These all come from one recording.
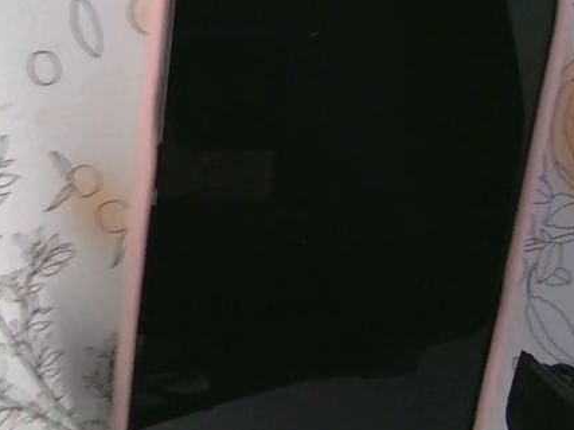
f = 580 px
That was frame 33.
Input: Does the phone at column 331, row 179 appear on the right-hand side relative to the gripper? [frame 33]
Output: yes
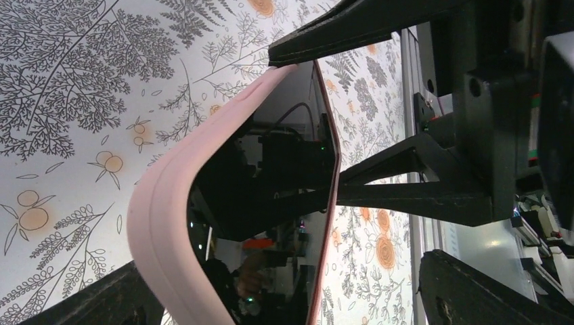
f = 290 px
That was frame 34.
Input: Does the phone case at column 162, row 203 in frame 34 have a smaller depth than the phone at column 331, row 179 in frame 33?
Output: yes
